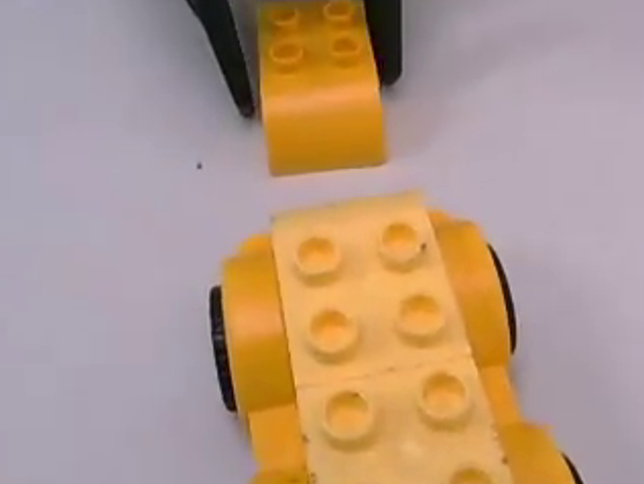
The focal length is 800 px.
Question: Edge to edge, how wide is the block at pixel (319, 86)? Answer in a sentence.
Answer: To grasp the block at pixel (319, 86), the gripper must open about 3.1 cm.

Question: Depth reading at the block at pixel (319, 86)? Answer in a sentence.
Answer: The distance between the camera and the block at pixel (319, 86) comes out to 21.1 cm.

